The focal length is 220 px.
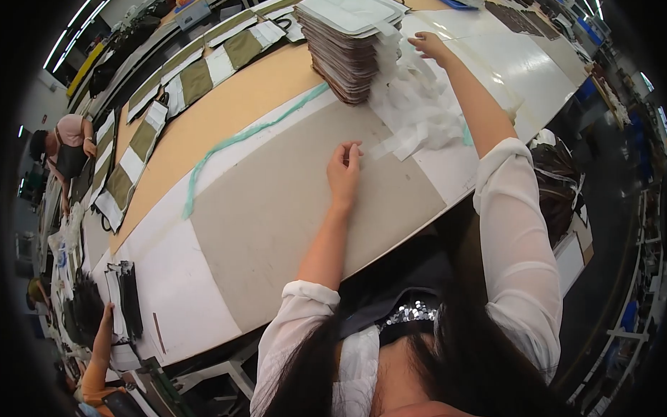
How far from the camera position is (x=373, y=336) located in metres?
0.259

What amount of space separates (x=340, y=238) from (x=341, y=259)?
0.133 ft

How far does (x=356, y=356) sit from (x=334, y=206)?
0.267 metres

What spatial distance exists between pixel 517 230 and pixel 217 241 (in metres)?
0.568

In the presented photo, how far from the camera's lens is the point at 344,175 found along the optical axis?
410mm

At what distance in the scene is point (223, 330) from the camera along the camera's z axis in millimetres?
417

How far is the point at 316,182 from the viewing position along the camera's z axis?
1.580 feet

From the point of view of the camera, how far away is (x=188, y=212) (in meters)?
0.489

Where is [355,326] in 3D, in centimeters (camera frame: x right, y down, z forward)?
(2.9, 16.2, 27.1)

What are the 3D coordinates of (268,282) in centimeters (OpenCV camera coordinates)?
(-14.1, 15.9, 44.1)

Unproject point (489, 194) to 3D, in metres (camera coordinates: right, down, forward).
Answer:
(0.211, -0.019, 0.242)

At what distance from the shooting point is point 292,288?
1.189ft

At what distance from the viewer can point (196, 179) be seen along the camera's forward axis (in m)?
0.507

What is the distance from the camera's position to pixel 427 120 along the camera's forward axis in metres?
0.446

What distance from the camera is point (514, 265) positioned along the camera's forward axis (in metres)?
0.182
